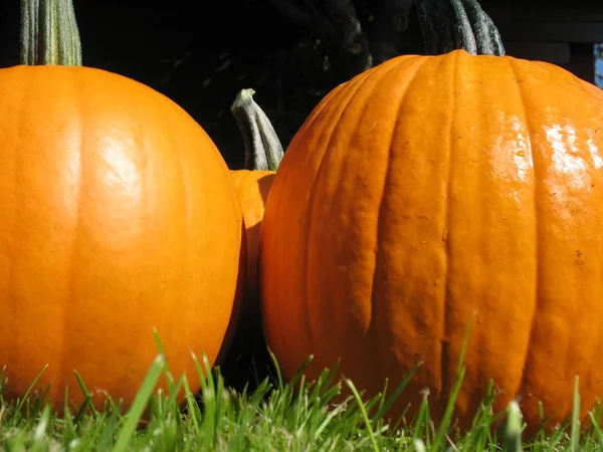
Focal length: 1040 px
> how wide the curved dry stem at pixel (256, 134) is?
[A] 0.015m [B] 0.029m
[B] 0.029m
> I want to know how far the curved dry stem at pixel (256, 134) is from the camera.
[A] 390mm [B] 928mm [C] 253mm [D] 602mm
[B] 928mm
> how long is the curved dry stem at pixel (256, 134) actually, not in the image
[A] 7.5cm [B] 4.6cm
[A] 7.5cm
